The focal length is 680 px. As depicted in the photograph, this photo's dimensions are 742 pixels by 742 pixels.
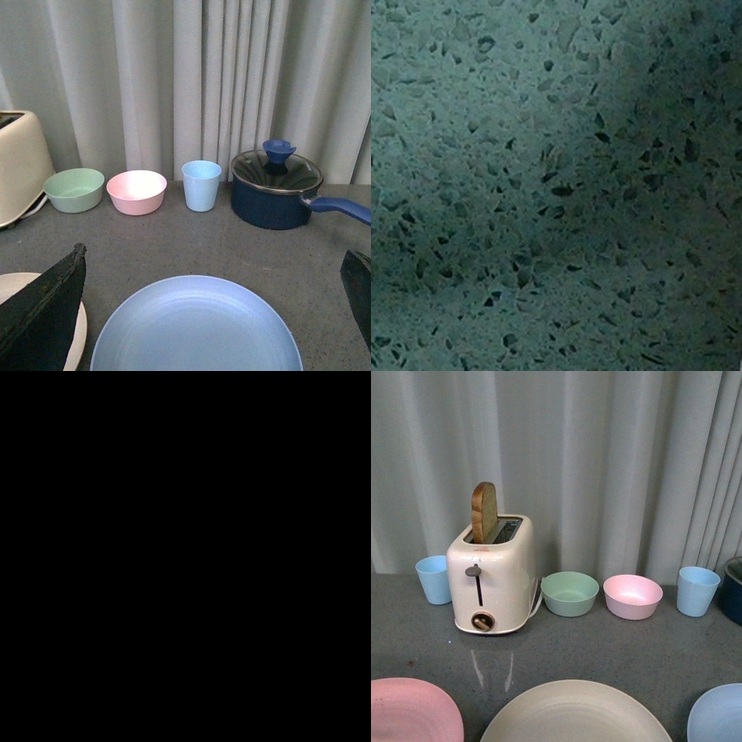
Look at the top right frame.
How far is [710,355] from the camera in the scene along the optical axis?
4.36 inches

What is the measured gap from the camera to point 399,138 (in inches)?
4.60

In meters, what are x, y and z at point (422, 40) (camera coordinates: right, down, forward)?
(-0.021, -0.023, 0.118)

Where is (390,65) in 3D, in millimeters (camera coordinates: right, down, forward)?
(-26, -19, 118)

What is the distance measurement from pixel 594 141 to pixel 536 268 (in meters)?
0.023

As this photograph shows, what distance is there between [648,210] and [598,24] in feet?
0.105

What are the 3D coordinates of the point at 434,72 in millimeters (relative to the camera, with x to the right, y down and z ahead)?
(-19, -18, 117)

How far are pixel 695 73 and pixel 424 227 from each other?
0.052 meters

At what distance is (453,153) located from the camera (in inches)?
4.58

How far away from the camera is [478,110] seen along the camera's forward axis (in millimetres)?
117

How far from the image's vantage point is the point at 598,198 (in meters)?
0.114

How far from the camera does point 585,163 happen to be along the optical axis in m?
0.115

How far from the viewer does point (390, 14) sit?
118 mm

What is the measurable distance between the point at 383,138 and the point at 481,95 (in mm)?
17

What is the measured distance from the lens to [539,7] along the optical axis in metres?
0.117

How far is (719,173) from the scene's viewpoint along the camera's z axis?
11.3cm

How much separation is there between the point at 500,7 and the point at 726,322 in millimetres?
64

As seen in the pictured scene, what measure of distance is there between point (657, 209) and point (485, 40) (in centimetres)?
3.9
